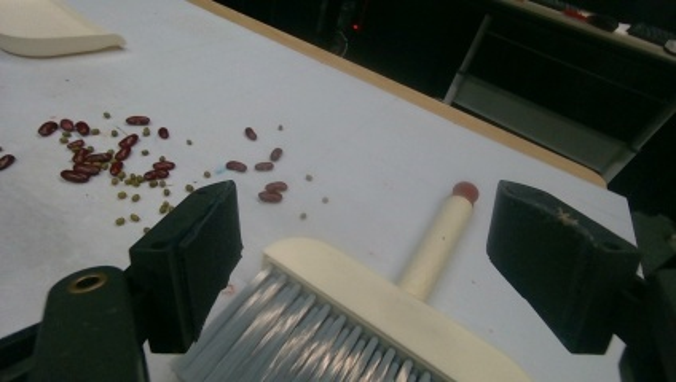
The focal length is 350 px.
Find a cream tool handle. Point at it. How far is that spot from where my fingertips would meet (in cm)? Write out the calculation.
Where the fingertips would meet: at (364, 211), depth ≈ 11.2 cm
Cream tool handle: at (426, 266), depth ≈ 24.0 cm
Forward = object depth − fingertip depth = 24.0 − 11.2 = 12.8 cm
Right of the fingertips ≈ 5.3 cm
Down from the fingertips ≈ 4.6 cm
Straight-line distance = √(forward² + right² + down²) = √(12.8² + 5.3² + 4.6²) = 14.6 cm
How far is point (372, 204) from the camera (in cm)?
27.9
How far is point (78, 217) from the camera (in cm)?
20.6
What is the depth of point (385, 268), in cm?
23.4
